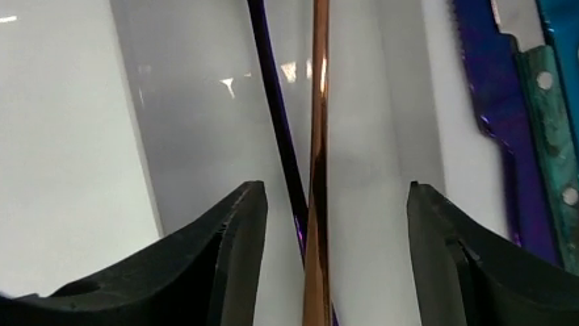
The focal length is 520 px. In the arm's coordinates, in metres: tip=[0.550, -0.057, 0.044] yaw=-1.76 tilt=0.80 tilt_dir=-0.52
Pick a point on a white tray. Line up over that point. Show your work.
White tray: pixel (21, 228)
Where the gripper would land: (317, 180)
Error right in the image ≈ -0.087 m
Error up in the image ≈ -0.009 m
Image right, in the arm's axes = (cos(yaw), sin(yaw)) = (cos(-1.76), sin(-1.76)) = (-0.188, -0.982)
Image up, in the arm's axes = (-sin(yaw), cos(yaw)) = (0.982, -0.188)
Move = error right × image right + error up × image up = -0.087 × (-0.188, -0.982) + (-0.009) × (0.982, -0.188) = (0.008, 0.087) m
New position = tip + move = (0.550, -0.057) + (0.008, 0.087) = (0.558, 0.030) m
Distance to move = √(0.008² + 0.087²) = 0.087 m
Lined up already (within 0.02 m)? 0.087 ≥ 0.02, so no
